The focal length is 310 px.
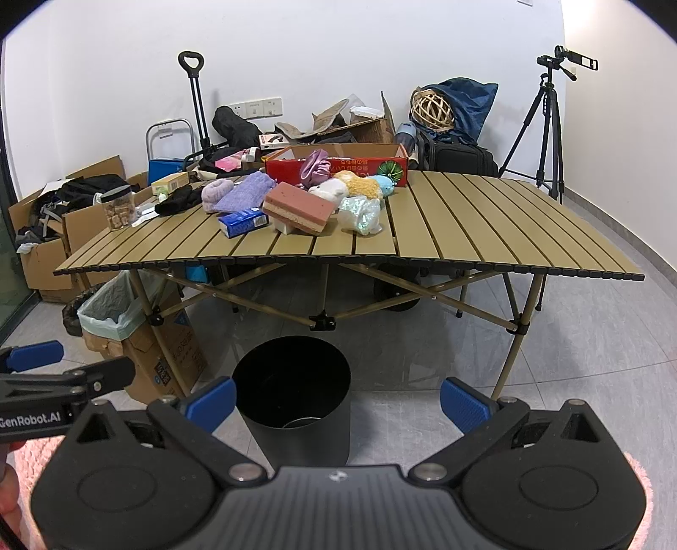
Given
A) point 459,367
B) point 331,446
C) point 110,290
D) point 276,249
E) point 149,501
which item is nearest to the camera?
point 149,501

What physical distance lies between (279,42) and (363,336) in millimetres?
1328

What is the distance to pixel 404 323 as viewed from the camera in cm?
105.3

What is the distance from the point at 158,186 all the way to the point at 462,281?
0.876 metres

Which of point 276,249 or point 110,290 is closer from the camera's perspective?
point 276,249

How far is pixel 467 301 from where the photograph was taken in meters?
1.136

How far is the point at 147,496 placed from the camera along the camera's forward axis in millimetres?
42

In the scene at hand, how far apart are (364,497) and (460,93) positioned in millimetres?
1373

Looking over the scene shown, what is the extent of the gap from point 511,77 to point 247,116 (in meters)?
1.271

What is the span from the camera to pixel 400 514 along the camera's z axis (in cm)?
4.4

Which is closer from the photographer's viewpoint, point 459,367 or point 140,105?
point 459,367

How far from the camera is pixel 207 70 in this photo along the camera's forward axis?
3.587ft

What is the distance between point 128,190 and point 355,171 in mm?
550

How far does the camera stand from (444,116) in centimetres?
104.5

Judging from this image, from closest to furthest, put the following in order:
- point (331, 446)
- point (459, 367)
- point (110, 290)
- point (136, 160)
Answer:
point (331, 446)
point (110, 290)
point (459, 367)
point (136, 160)

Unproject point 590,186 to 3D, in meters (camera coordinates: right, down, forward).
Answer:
(2.042, -0.970, 1.824)

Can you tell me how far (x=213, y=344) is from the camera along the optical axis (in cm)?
100.6

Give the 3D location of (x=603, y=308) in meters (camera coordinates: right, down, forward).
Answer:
(1.175, 0.014, 1.040)

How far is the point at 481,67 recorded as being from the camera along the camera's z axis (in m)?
1.014

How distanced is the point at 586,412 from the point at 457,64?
5.035ft

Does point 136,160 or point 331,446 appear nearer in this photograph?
point 331,446

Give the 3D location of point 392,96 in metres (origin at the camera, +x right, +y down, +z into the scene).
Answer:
(0.233, -0.930, 1.162)

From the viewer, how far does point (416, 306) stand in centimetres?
111.9
